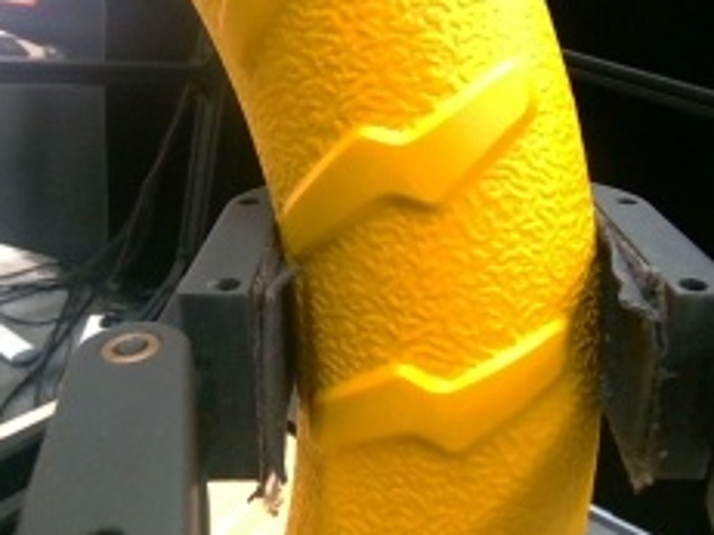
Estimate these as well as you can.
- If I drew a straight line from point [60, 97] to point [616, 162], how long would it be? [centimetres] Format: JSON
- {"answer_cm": 143.1}
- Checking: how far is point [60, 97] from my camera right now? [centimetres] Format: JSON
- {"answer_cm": 180.5}
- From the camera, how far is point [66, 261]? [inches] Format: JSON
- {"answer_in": 79.0}
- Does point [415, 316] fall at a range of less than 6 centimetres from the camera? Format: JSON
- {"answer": false}
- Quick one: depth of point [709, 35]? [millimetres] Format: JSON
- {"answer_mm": 1022}
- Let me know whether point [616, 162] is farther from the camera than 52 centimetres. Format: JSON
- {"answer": true}
